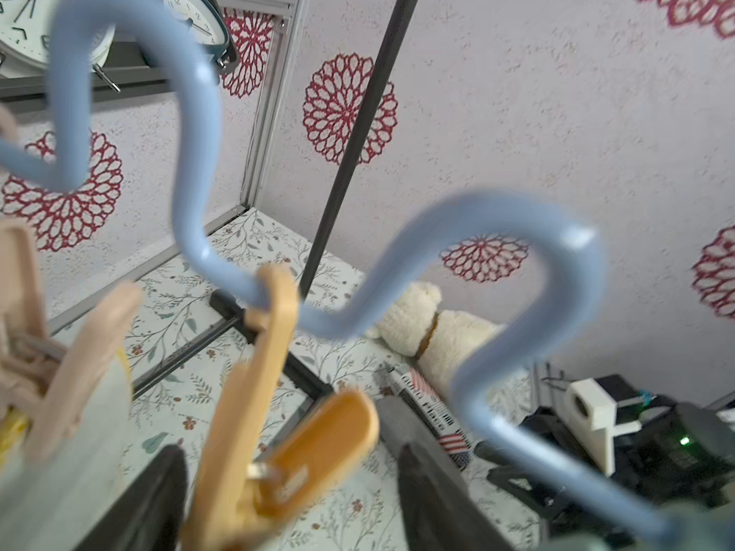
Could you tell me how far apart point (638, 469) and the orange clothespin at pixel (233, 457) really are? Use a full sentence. The distance separating point (638, 469) and the orange clothespin at pixel (233, 457) is roughly 0.444 m.
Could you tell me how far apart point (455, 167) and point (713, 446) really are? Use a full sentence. The distance separating point (455, 167) and point (713, 446) is roughly 0.537 m.
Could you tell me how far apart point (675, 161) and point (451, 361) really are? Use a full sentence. The distance separating point (675, 161) and point (451, 361) is roughly 0.460 m.
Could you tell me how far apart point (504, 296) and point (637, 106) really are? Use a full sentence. The distance separating point (504, 296) and point (637, 106) is roughly 0.382 m.
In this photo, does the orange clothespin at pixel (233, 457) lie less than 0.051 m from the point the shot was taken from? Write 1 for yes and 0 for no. 0
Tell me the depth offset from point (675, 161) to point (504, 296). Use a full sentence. The range offset of point (504, 296) beyond point (675, 161) is 0.194 m.
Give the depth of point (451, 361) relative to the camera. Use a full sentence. The depth of point (451, 361) is 0.635 m.
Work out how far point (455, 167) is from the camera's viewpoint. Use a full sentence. Relative to the camera, point (455, 167) sits at a depth of 0.750 m.
